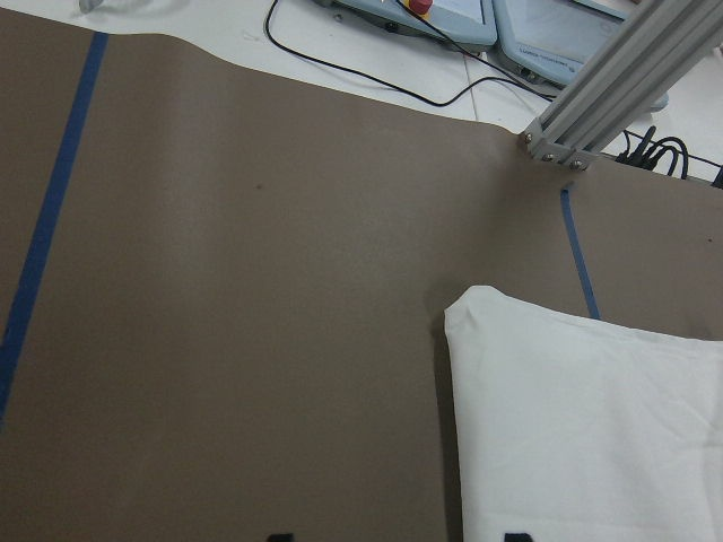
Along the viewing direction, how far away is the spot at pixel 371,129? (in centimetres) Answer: approx. 43.6 centimetres
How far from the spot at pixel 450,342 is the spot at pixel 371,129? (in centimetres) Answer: approx. 19.1 centimetres
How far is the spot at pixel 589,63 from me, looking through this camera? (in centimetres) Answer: approx. 42.5 centimetres
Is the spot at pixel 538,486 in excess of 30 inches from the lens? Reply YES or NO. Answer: NO
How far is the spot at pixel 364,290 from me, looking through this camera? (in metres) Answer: approx. 0.359 metres
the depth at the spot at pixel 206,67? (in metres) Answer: approx. 0.404 metres
